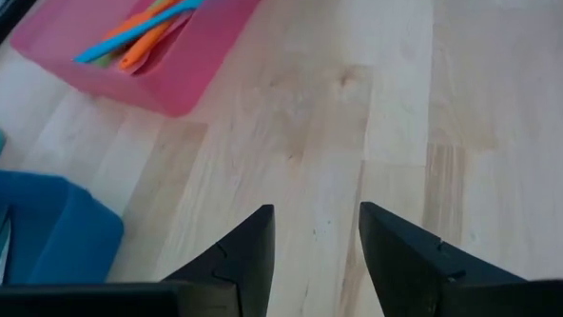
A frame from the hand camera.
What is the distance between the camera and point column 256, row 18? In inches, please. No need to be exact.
Depth: 14 in.

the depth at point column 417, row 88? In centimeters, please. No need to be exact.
Close to 26 cm.

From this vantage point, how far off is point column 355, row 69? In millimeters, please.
Its depth is about 283 mm.

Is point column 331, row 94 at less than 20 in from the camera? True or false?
True.

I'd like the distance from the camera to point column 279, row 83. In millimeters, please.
It's roughly 294 mm from the lens.

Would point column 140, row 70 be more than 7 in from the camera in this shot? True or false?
True.

